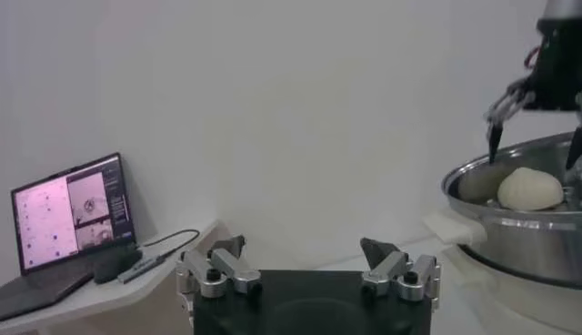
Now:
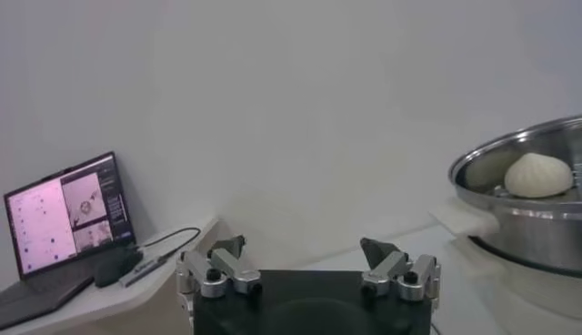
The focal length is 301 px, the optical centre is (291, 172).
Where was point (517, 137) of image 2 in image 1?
[510, 153]
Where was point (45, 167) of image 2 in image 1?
[48, 166]
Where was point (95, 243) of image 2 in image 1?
[97, 241]
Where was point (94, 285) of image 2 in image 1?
[93, 281]
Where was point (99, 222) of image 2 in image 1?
[101, 221]
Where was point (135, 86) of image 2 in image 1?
[144, 90]
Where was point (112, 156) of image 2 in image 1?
[117, 157]
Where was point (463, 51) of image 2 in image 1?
[462, 68]
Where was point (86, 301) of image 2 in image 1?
[85, 296]
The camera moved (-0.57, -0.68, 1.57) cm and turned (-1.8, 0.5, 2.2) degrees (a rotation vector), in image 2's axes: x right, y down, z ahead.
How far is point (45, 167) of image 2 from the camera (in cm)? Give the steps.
Match in image 1: (48, 166)
Lens distortion: small
With the camera's turn undone = (48, 166) rotated by (1.8, -0.5, -2.2) degrees = (43, 166)
Disparity in x = 43 − 45 = -2 px, too small to triangulate
Depth ≈ 89.1 cm
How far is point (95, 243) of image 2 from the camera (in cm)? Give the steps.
Match in image 1: (97, 241)
Lens distortion: small
With the camera's turn undone = (97, 241) rotated by (1.8, -0.5, -2.2) degrees = (97, 239)
Disparity in y = 239 − 243 = -4 px, too small to triangulate
Depth ≈ 81.5 cm
